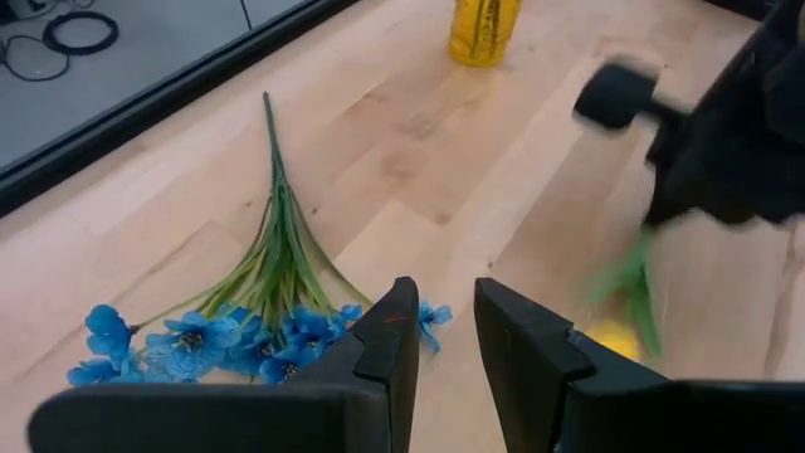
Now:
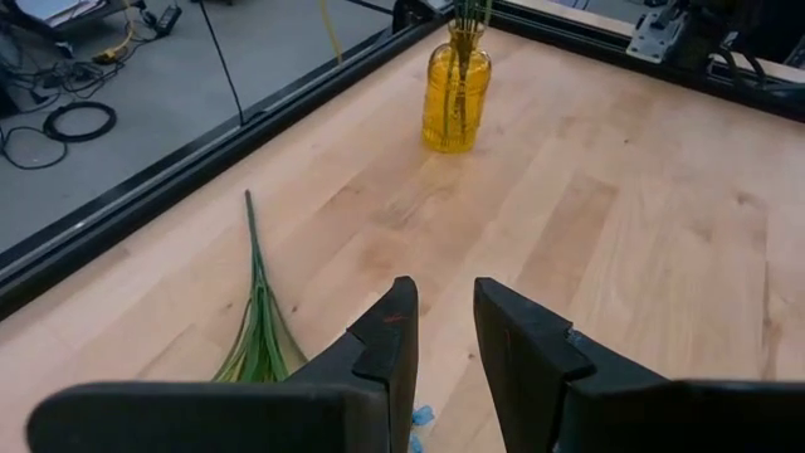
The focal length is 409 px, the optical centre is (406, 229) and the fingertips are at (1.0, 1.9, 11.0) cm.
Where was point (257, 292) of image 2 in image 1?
[277, 191]
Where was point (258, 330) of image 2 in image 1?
[279, 227]
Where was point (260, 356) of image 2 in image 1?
[282, 250]
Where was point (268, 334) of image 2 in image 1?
[289, 230]
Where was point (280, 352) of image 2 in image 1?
[302, 249]
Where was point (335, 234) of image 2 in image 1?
[356, 141]
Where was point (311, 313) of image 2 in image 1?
[331, 216]
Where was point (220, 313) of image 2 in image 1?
[240, 211]
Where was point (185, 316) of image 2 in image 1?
[204, 211]
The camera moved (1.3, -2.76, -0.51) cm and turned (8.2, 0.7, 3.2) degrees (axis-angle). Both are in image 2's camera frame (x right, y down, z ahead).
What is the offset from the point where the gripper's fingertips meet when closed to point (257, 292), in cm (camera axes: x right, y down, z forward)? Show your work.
Same point in image 1: (277, 191)
Lens distortion: small
With the camera's turn undone = (277, 191) rotated by (-8.2, -0.7, -3.2) degrees = (271, 257)
Shift in y = 257 - 292 = -35 px
Pixels from centre = 257 - 229 = 28 px
Depth = (focal length * move down - pixels from centre * move ahead) / shift = (409 * (-2.76) - 28 * (-0.51)) / (-35) = (-1128.84 - (-14.28)) / (-35) = -1114.56 / (-35) = 31.8 cm
Right of the camera = (x - centre x) * depth / focal length = (257 - 406) * 31.8 / 409 = -11.6 cm
Down from the camera = (y - centre y) * depth / focal length = (292 - 229) * 31.8 / 409 = 4.9 cm
From the fingertips = (right, down, depth) - fingertips = (-11.6, 4.9, 31.8) - (1.0, 1.9, 11.0) = (-12.6, 3.0, 20.8) cm
Would closing now pinch that exact spot? no
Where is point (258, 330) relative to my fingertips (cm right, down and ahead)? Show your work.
Same point in image 1: (279, 227)
Lens distortion: small
With the camera's turn undone = (279, 227) rotated by (-8.2, -0.7, -3.2) degrees = (274, 293)
Shift in y = 293 - 330 = -37 px
Pixels from centre = 293 - 229 = 64 px
Depth = (focal length * move down - pixels from centre * move ahead) / shift = (409 * (-2.76) - 64 * (-0.51)) / (-37) = (-1128.84 - (-32.64)) / (-37) = -1096.2 / (-37) = 29.6 cm
Right of the camera = (x - centre x) * depth / focal length = (258 - 406) * 29.6 / 409 = -10.7 cm
Down from the camera = (y - centre y) * depth / focal length = (330 - 229) * 29.6 / 409 = 7.3 cm
From the fingertips = (right, down, depth) - fingertips = (-10.7, 7.3, 29.6) - (1.0, 1.9, 11.0) = (-11.7, 5.4, 18.6) cm
Would closing now pinch that exact spot? no
